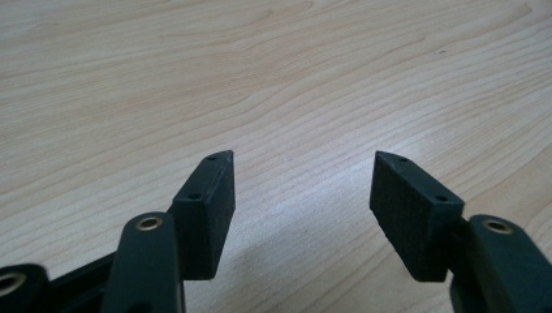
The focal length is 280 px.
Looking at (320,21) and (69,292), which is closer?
(69,292)

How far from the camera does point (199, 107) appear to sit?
0.174 meters

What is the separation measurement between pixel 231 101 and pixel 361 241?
11.2cm

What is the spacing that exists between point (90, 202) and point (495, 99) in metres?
0.247

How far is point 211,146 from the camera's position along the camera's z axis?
156 millimetres

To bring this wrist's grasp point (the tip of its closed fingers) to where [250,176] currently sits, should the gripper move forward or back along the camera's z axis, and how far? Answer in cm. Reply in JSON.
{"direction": "forward", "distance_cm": 3.2}

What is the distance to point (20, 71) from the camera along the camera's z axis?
0.626ft

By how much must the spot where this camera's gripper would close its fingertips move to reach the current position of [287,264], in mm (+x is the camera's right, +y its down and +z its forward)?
(-5, 38, 6)

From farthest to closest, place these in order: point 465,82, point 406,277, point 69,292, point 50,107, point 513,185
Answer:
1. point 465,82
2. point 50,107
3. point 513,185
4. point 406,277
5. point 69,292

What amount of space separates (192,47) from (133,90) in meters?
0.058

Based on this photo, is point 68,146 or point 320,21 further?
point 320,21

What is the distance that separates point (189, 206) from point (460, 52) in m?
0.240

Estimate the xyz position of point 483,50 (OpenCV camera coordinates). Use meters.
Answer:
(0.164, -0.084, 0.221)

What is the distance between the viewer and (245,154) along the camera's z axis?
154mm

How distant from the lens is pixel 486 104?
182mm

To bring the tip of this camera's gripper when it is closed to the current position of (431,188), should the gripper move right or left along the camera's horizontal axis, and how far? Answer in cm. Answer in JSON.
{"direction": "right", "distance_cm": 3.1}

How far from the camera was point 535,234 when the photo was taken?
0.427ft

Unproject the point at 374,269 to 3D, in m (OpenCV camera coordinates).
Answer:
(0.042, 0.048, 0.119)

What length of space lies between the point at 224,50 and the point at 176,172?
0.111 metres

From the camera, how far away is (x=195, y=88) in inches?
7.30

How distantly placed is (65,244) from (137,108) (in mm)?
84

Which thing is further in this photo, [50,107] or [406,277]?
[50,107]

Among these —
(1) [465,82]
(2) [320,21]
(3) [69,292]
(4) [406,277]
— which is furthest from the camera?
(2) [320,21]

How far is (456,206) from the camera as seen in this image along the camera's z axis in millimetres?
67

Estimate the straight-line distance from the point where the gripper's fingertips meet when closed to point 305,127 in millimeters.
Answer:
59

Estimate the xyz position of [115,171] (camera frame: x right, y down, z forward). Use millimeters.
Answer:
(-83, 8, 145)

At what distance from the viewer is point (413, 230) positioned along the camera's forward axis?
2.97 inches
